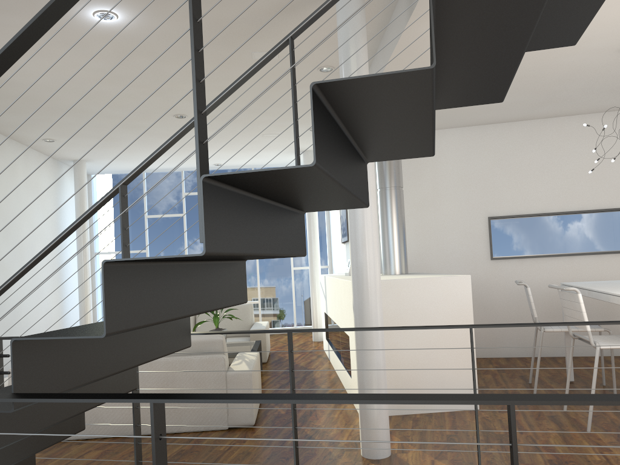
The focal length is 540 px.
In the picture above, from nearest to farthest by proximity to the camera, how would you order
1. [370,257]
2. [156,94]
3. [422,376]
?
[370,257]
[422,376]
[156,94]

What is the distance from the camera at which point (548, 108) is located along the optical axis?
4.62 m

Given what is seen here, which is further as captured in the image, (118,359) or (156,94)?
(156,94)

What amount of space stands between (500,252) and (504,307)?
1.72 ft

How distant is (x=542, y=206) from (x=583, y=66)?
1.62 metres

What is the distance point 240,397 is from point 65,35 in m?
2.95

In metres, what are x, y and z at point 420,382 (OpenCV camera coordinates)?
(0.69, 0.85, 3.35)

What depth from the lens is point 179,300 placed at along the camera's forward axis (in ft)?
5.00

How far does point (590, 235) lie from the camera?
4952 mm

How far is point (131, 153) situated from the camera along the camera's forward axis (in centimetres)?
642

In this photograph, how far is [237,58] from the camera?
3.69m

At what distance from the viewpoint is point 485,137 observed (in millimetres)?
5092

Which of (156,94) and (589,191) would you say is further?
(589,191)

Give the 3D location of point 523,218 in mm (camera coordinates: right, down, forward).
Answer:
(2022, -262, 5086)

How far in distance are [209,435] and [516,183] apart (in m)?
3.57

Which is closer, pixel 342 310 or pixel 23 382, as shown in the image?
pixel 23 382

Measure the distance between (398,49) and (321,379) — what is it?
266cm

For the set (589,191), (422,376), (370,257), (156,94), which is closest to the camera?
(370,257)

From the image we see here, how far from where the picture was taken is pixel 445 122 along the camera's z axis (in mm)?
4931

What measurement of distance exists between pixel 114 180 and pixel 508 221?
5.39 m

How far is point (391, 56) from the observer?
3.26m

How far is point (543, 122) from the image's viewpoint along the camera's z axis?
196 inches

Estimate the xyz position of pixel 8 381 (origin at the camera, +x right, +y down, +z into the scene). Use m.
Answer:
(-1.78, 0.79, 3.17)
